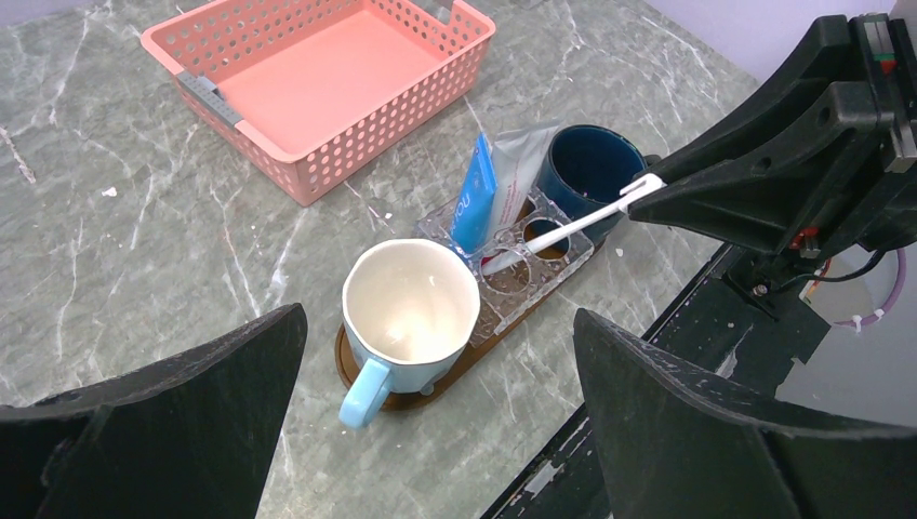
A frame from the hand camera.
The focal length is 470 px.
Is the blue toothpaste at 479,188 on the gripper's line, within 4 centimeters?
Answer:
No
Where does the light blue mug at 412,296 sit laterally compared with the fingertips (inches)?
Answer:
Left by 1.0 inches
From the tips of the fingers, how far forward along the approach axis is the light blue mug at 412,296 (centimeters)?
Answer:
10.1 centimeters
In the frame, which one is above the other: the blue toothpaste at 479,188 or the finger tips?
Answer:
The blue toothpaste at 479,188
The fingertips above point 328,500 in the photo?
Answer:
Yes
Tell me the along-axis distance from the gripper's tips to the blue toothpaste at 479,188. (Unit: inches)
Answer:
5.8 inches
